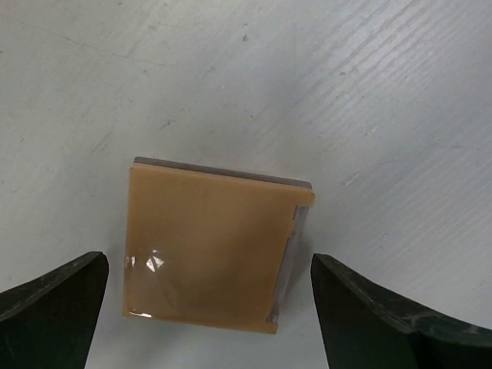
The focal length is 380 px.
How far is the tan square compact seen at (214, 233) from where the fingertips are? ~1.2 centimeters
